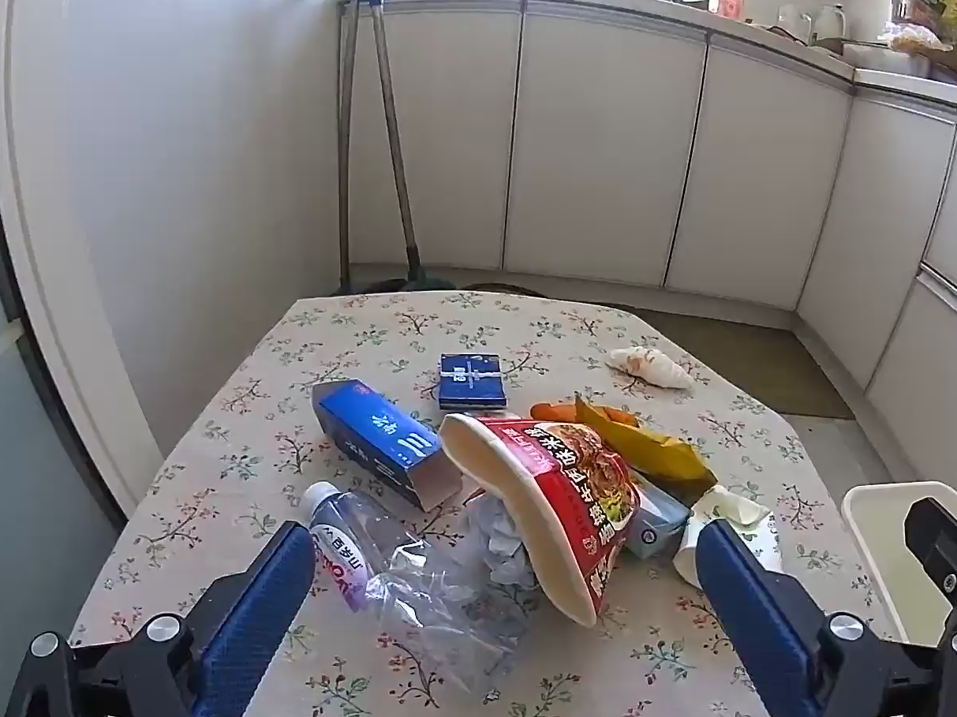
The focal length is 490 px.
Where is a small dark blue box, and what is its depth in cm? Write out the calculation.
Position in the image: (470, 380)
Endpoints: (437, 382), (502, 381)
Apparent span = √((502 − 437)² + (382 − 381)²) = 65 px
Real span ≈ 5.6 cm
Distance from the camera = focal length × real span / apparent span = 490 × 5.6 / 65 = 42.2 cm
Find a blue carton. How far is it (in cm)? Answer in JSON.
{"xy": [382, 443], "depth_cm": 33.0}
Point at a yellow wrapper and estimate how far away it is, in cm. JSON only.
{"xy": [646, 443], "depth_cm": 35.2}
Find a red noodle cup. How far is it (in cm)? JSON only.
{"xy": [563, 510], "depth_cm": 24.4}
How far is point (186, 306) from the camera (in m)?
0.55
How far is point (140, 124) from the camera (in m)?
0.37
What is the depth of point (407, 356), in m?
0.50
